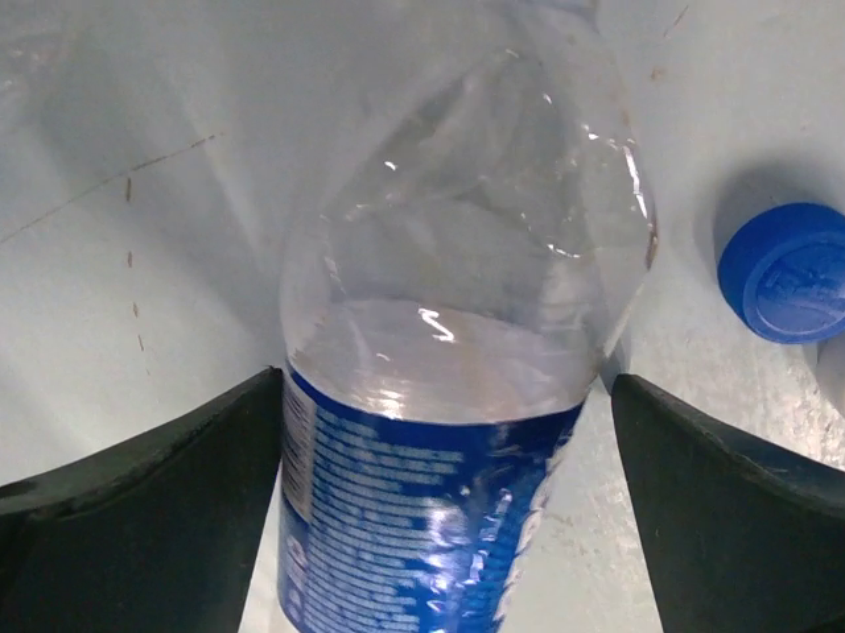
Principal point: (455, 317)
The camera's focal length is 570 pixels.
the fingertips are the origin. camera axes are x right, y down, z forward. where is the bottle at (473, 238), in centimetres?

(0.6, -3.5, -2.7)

